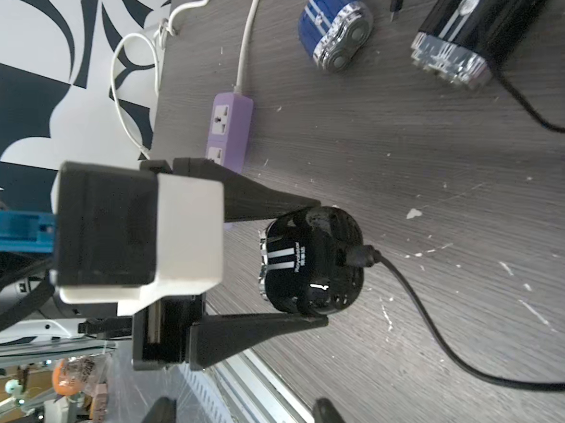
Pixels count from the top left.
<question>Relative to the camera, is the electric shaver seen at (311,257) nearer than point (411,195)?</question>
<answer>Yes</answer>
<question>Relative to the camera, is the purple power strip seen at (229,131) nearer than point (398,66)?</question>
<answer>No</answer>
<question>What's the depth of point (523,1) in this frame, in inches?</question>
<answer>That's 7.7 in.</answer>
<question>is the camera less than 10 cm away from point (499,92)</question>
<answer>No</answer>
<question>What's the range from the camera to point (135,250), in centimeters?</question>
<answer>Close to 8.1 cm.</answer>
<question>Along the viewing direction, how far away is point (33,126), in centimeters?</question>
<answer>Approximately 59.5 cm.</answer>
